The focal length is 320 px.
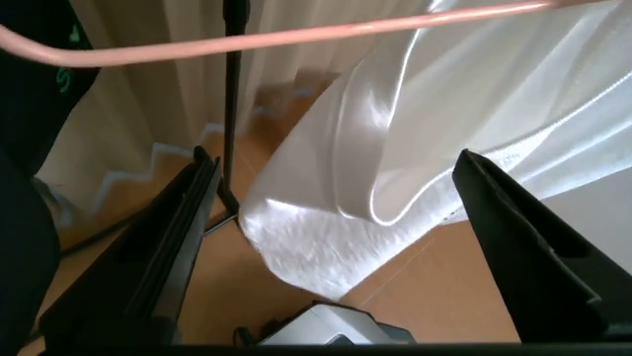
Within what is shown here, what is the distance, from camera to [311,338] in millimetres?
802

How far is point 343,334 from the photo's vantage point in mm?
827

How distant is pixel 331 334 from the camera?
0.817 metres

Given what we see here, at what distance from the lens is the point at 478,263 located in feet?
4.220

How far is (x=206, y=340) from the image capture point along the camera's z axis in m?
0.957
